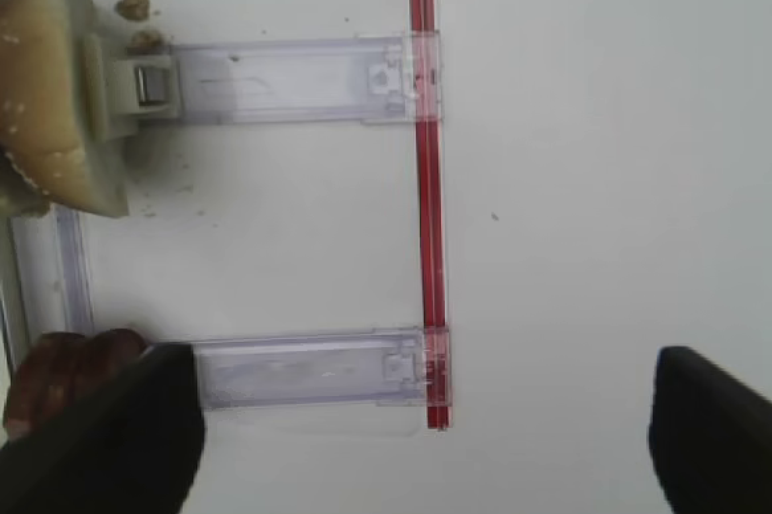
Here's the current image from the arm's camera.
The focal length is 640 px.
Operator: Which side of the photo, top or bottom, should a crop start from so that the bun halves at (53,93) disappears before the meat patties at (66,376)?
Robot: top
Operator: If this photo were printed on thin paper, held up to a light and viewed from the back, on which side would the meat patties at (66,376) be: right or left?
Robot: right
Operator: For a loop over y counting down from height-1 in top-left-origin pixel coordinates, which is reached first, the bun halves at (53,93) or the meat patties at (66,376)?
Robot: the meat patties
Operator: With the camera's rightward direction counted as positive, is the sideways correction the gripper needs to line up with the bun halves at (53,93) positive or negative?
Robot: negative
